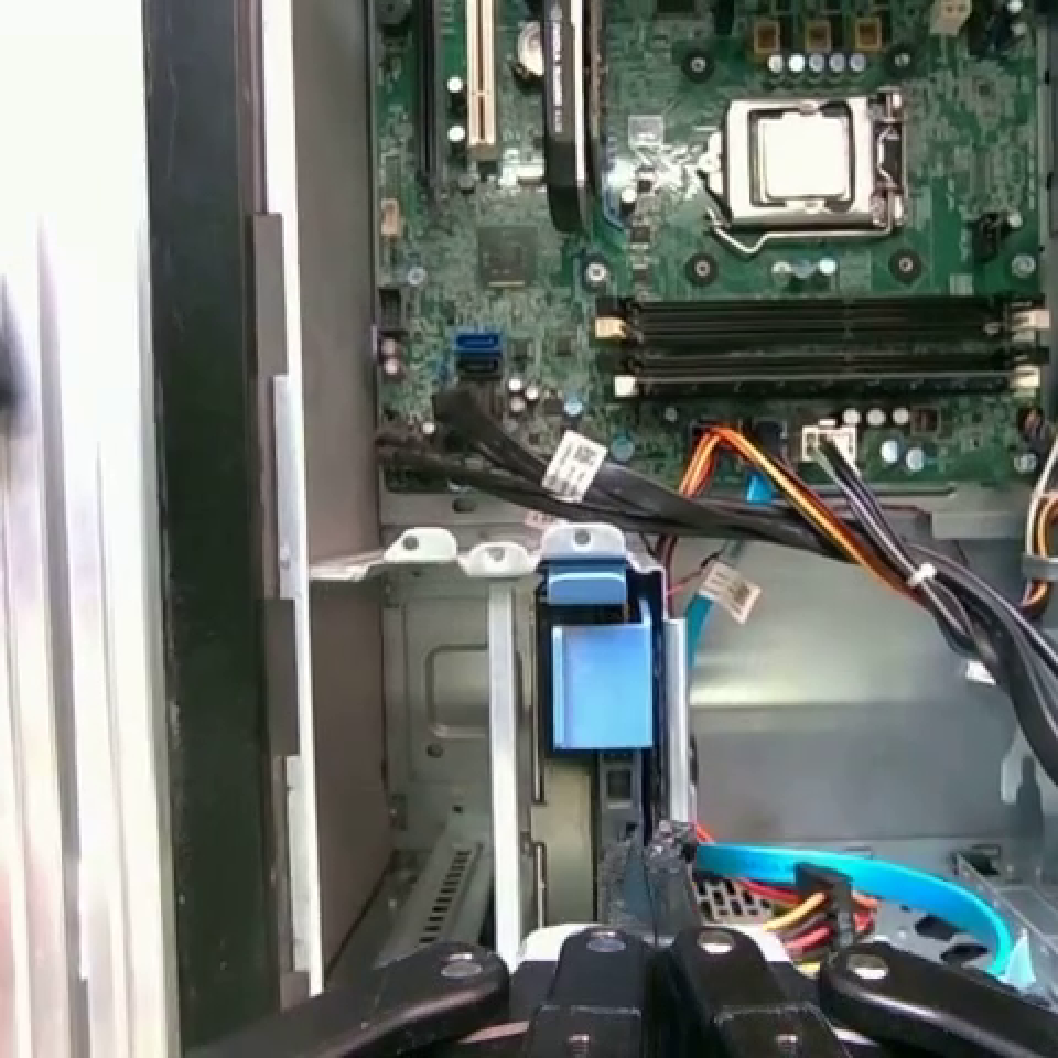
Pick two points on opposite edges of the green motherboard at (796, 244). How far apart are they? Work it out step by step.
Physical size ≈ 24.5 cm
Endpoints: (380, 244), (1041, 244)
Size in pixels = 1041 - 380 = 661 px
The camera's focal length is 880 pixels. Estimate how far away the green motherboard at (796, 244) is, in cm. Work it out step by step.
Distance = focal length · physical size / size in pixels = 880 · 24.5 / 661 = 32.6 cm
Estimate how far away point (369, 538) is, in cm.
32.1
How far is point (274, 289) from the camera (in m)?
0.172
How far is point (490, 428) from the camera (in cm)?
26.5
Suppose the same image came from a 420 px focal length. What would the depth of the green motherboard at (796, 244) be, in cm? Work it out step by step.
Distance = focal length · physical size / size in pixels = 420 · 24.5 / 661 = 15.6 cm
